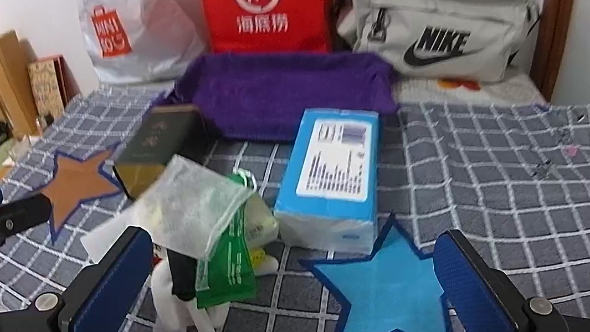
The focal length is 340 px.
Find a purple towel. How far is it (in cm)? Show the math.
Position in the image: (286, 95)
Opposite edges: (159, 98), (393, 96)
Apparent span = √((393 - 159)² + (98 - 96)²) = 234 px
Real span ≈ 35.4 cm
Depth = focal length · real span / apparent span = 340 · 35.4 / 234 = 51.4 cm
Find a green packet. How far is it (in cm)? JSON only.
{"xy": [228, 267], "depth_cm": 24.5}
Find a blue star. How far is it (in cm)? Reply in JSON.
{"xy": [385, 295], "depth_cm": 26.7}
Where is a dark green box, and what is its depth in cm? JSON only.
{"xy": [156, 148], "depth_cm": 36.5}
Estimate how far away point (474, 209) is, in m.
0.322
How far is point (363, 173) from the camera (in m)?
0.318
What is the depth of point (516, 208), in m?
0.320
